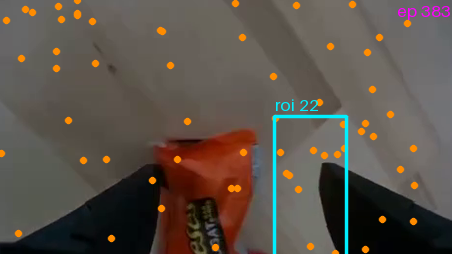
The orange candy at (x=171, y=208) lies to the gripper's left.
